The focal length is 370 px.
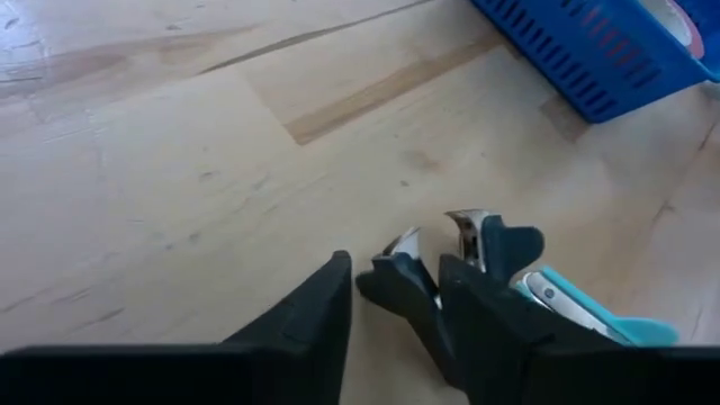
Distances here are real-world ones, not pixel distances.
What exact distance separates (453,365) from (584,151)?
16.4 centimetres

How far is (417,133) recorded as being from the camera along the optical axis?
17.2cm

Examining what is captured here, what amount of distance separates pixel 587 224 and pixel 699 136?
0.18m

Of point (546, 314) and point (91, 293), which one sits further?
point (91, 293)

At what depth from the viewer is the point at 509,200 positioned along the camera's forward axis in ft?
0.57

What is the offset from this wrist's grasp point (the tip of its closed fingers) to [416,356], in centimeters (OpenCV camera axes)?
(0.8, 3.2, 1.3)

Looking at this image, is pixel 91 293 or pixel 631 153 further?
pixel 631 153

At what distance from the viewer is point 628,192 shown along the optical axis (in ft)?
0.69

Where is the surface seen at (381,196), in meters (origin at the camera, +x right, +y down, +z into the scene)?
(0.008, -0.004, 0.150)

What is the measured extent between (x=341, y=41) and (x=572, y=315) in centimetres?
15.8

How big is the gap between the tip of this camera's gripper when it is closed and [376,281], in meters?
0.01

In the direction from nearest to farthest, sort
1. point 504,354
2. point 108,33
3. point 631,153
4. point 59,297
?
point 504,354, point 59,297, point 108,33, point 631,153

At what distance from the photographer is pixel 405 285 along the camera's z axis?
11.3 cm

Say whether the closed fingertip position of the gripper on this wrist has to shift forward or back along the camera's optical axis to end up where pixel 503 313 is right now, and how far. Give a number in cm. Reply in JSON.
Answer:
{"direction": "back", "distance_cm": 4.1}

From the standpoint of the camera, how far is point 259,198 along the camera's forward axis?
13.0 centimetres

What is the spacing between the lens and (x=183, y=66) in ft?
0.47

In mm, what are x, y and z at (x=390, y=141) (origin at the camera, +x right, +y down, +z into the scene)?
(12, -29, 164)

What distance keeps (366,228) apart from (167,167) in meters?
0.07

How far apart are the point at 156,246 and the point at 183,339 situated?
0.03 meters

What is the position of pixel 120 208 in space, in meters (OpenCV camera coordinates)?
(-0.076, 0.001, 0.113)

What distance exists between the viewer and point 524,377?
60 millimetres

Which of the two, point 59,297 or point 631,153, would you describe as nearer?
point 59,297

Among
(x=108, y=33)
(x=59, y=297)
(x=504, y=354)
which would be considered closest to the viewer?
(x=504, y=354)

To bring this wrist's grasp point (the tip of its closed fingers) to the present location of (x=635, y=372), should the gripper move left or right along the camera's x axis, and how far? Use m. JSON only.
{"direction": "right", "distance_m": 0.019}

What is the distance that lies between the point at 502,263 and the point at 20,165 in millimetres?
155

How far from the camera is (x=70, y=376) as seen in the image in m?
0.04

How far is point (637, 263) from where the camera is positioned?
7.27 inches
